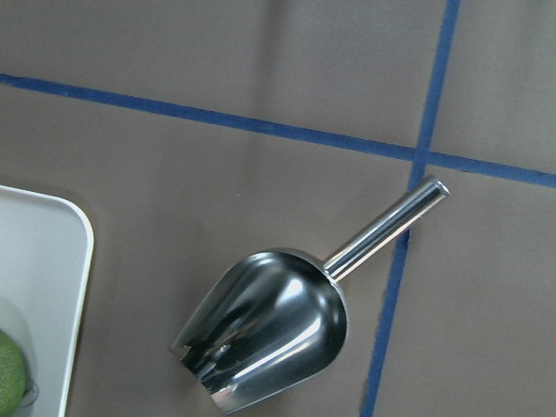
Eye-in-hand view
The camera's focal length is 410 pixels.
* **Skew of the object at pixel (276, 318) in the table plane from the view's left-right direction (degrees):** 41
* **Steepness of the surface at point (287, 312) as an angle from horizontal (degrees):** 10
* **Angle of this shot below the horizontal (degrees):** 83
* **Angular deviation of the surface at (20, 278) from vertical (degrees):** 89
